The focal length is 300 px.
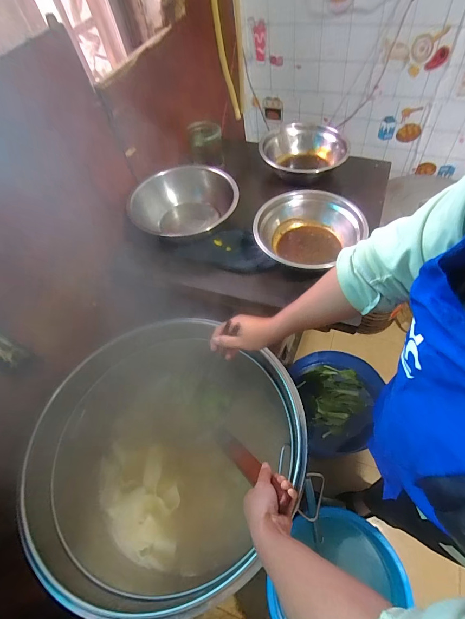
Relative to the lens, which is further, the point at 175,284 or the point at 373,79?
the point at 373,79

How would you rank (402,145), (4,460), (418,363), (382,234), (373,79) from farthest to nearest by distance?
(402,145) → (373,79) → (4,460) → (382,234) → (418,363)

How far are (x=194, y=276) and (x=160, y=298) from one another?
0.10 metres

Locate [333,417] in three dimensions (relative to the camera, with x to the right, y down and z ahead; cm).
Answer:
(36.5, 39.1, 102.0)

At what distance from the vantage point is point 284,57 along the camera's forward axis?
4.044 feet

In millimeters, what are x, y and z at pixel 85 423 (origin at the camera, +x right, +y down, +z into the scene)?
(-351, 286, 770)

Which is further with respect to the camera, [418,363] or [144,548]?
[144,548]

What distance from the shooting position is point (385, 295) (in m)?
0.38

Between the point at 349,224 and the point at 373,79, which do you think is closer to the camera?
the point at 349,224

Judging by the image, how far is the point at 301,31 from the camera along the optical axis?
1141mm

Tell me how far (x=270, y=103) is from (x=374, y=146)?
49.0cm

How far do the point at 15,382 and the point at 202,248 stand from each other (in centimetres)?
55.2

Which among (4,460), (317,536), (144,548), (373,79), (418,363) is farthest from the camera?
(373,79)

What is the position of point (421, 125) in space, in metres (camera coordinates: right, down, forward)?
(0.751, -0.713, 1.177)

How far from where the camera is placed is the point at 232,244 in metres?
0.75

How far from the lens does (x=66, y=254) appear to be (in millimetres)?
727

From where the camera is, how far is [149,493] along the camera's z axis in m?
0.72

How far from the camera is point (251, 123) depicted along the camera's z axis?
4.681 ft

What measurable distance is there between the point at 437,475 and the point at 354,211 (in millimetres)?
590

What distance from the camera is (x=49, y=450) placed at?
71.8 cm

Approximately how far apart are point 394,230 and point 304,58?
47.61 inches

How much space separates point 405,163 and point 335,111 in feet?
1.23

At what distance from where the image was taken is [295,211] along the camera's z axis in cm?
75.8
